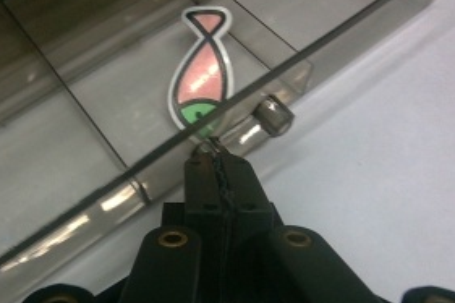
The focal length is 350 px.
The breadth of the small round knob is about 13 mm.
Judging by eye, the box is 133 mm from the camera.
